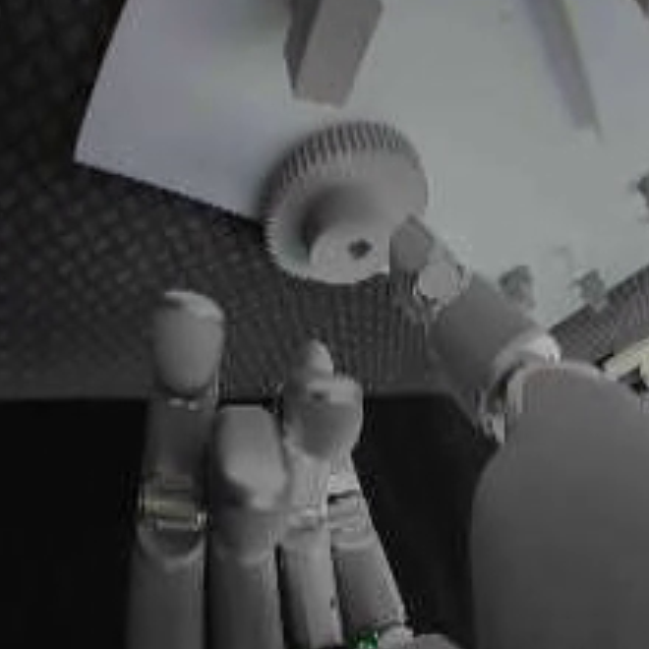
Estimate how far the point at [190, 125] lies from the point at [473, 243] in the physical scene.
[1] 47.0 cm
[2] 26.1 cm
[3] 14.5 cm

[3]

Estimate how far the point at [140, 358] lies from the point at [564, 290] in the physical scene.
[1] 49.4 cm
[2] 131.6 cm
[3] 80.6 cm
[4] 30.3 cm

[4]

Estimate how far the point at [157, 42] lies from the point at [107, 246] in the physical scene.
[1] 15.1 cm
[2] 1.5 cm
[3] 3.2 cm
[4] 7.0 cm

[4]

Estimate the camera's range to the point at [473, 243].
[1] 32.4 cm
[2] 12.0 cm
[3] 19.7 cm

[3]

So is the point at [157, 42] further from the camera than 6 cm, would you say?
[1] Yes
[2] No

[1]

